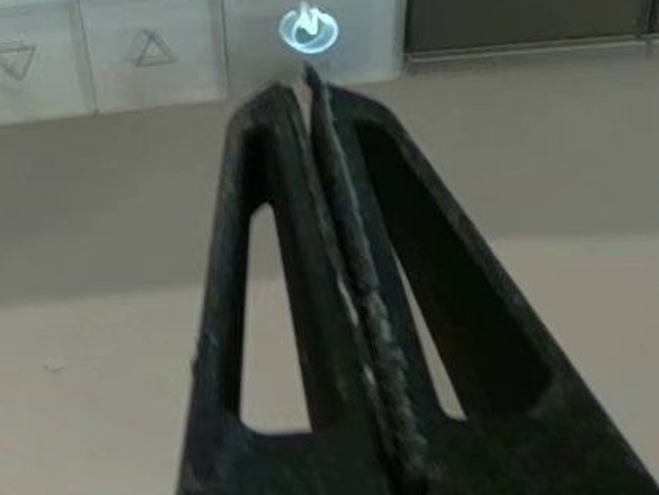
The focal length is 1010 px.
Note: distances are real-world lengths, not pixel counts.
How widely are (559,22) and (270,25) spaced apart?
0.035 metres

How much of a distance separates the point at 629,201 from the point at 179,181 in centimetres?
6.9

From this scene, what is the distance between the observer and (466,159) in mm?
153

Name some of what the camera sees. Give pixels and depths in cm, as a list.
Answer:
- power button (308,27): 11.4 cm

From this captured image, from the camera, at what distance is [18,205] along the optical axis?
142mm

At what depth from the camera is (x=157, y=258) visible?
6.01 inches

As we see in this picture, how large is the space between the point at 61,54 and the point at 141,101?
0.011 meters

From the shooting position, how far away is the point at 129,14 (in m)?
0.109

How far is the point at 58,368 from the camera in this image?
0.163 meters

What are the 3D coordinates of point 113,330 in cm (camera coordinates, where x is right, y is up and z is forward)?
(-3.5, -1.3, 16.0)

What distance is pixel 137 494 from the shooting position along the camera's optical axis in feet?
0.607

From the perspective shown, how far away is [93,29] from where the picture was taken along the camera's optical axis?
110 mm

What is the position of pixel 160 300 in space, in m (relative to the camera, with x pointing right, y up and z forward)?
(-0.027, -0.008, 0.158)

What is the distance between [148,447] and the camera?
17.8 centimetres
